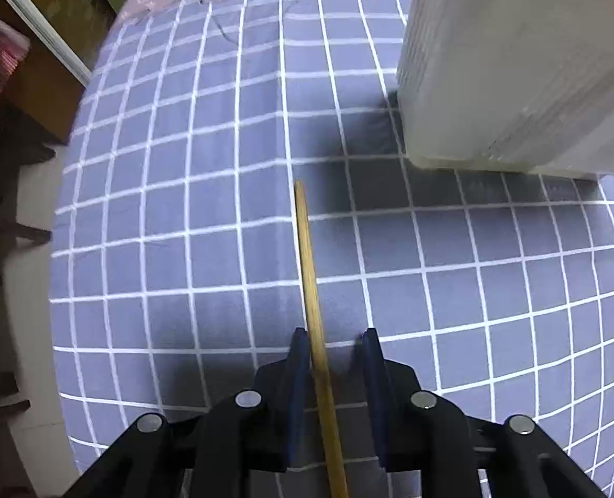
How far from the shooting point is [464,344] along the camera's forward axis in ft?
0.41

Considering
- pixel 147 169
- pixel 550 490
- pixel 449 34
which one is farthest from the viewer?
pixel 147 169

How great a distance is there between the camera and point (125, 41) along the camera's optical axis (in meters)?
0.18

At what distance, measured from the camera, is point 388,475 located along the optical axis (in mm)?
116

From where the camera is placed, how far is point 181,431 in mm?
72

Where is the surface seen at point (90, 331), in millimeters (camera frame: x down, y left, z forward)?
(42, 117, 140)

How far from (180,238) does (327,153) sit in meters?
0.08

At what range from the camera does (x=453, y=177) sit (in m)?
0.14

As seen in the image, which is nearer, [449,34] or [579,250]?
[449,34]

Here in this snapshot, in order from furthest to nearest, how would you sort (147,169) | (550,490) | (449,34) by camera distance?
1. (147,169)
2. (449,34)
3. (550,490)

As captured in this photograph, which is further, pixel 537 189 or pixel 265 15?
pixel 265 15

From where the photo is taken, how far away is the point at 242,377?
0.428 ft

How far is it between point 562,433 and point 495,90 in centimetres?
17.0

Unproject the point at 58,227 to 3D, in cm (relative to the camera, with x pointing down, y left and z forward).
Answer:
(-1.5, 15.4, 15.4)

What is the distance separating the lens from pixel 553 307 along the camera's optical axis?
124 millimetres

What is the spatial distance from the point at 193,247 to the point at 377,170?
0.303 feet

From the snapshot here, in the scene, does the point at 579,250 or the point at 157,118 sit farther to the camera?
the point at 157,118

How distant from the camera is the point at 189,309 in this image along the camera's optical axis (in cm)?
13.8

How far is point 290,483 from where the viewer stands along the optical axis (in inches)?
4.67

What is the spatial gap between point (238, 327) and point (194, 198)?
0.212 ft

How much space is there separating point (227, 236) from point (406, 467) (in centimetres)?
11.6

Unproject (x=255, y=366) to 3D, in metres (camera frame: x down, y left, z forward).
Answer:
(0.050, 0.023, 0.131)

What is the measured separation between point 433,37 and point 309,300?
0.359ft
